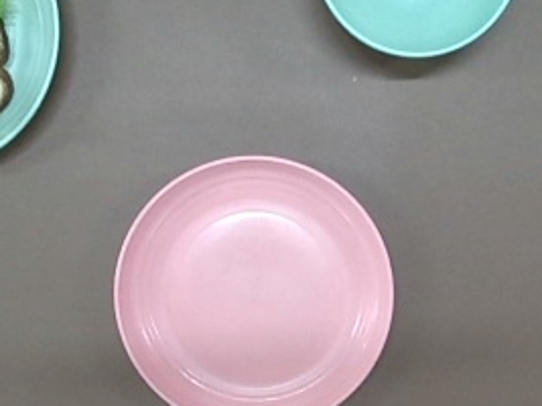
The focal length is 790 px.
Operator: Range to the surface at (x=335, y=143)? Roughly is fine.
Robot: About 58 cm.
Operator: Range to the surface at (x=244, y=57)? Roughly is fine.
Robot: About 58 cm.
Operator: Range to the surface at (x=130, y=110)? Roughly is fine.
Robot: About 58 cm.
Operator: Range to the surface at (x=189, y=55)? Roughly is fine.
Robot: About 58 cm.
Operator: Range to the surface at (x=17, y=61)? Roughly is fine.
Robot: About 57 cm.
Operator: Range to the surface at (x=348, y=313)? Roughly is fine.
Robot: About 57 cm.
